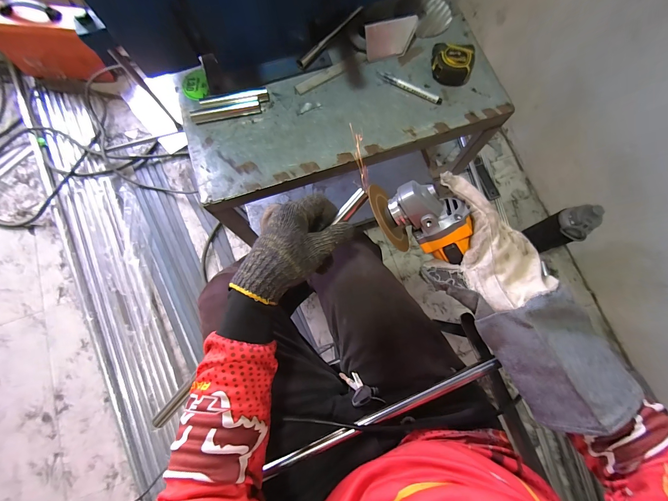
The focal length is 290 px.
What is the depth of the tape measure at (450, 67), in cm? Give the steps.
Edge pixels: (430, 62), (474, 62)
True size across the view: about 8.4 cm
Apparent size = 474 - 430 = 44 px
Depth = focal length * true size / apparent size = 290 * 8.4 / 44 = 55.4 cm
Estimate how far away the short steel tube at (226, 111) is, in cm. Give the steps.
Edge pixels: (190, 118), (261, 106)
True size across the view: about 13.5 cm
Apparent size = sqrt((261 - 190)^2 + (118 - 106)^2) = 72 px
Depth = focal length * true size / apparent size = 290 * 13.5 / 72 = 54.4 cm
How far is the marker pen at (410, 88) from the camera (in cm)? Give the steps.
Edge pixels: (379, 74), (442, 102)
True size across the view: about 13.3 cm
Apparent size = sqrt((442 - 379)^2 + (102 - 74)^2) = 69 px
Depth = focal length * true size / apparent size = 290 * 13.3 / 69 = 55.9 cm
